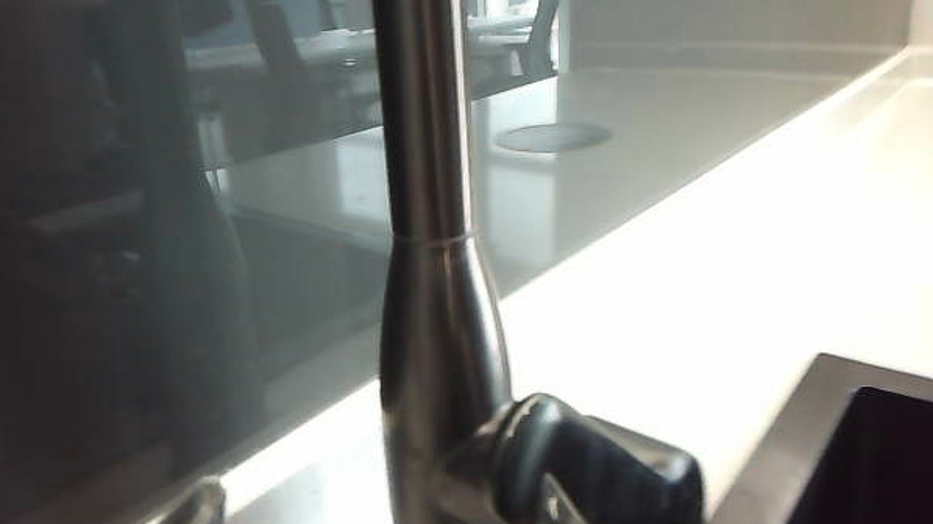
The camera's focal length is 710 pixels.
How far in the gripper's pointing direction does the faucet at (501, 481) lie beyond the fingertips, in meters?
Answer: Around 0.012 meters
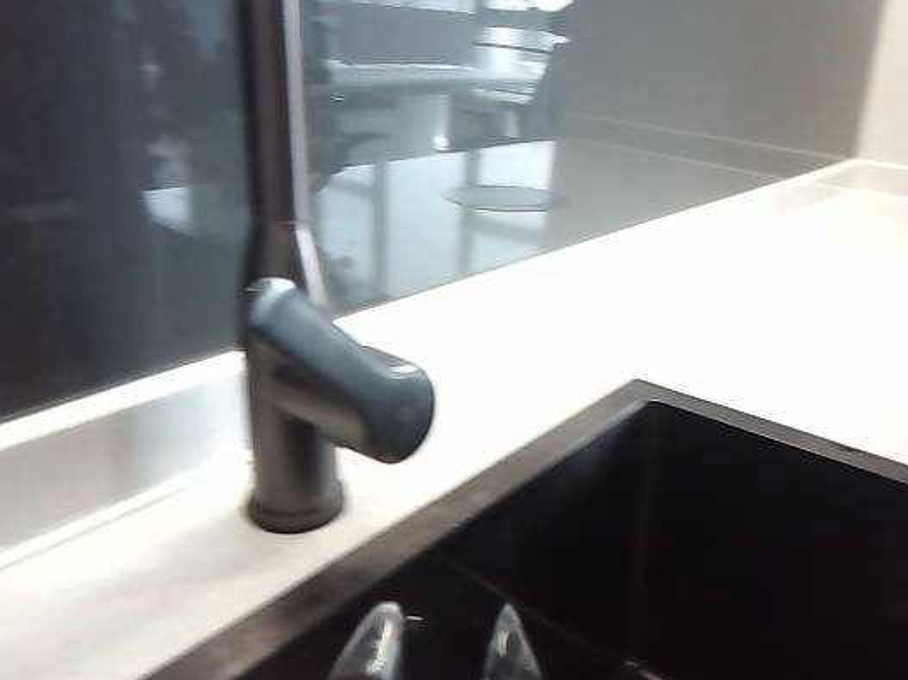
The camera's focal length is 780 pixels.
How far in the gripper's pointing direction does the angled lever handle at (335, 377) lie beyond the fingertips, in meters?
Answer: Around 0.175 meters
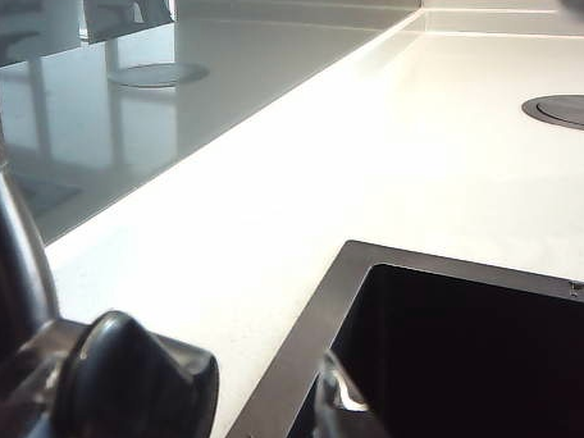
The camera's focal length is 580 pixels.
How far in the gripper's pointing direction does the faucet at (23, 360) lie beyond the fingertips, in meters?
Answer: Around 0.058 meters
